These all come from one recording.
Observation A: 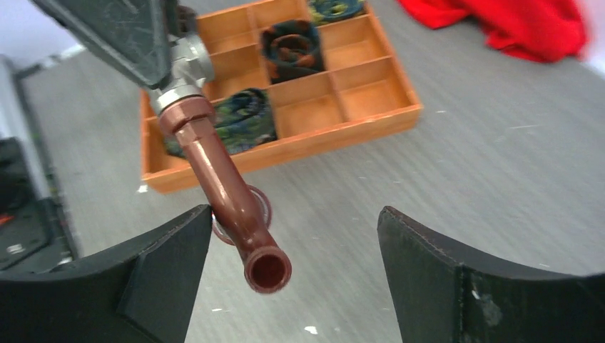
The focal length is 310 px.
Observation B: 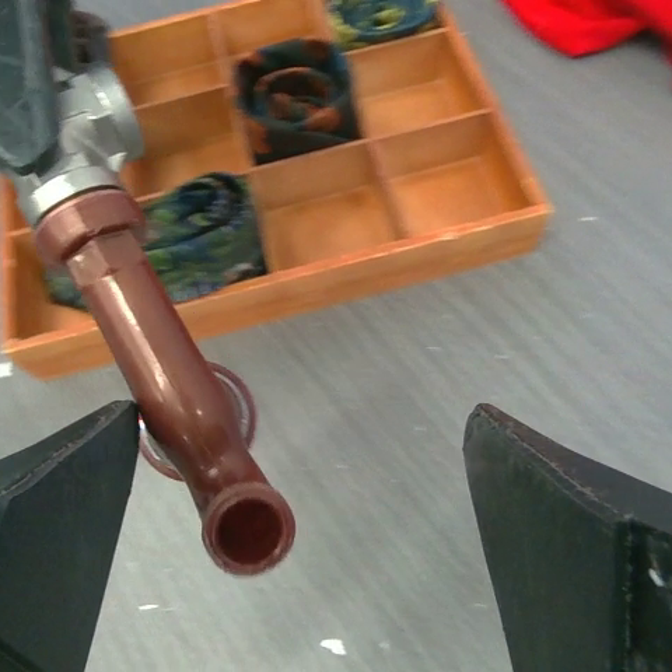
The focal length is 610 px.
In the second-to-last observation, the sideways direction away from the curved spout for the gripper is right.
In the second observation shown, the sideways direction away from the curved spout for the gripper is right.
